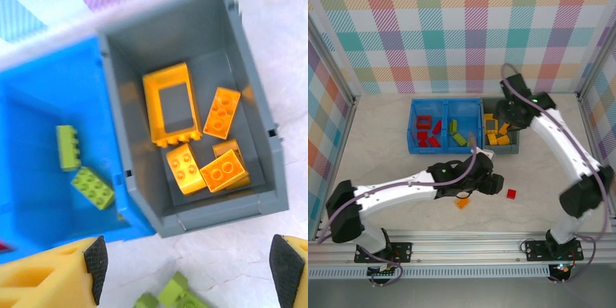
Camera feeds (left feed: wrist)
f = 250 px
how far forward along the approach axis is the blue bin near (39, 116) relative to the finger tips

0.283 metres

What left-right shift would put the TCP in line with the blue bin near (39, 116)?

0.213 metres left

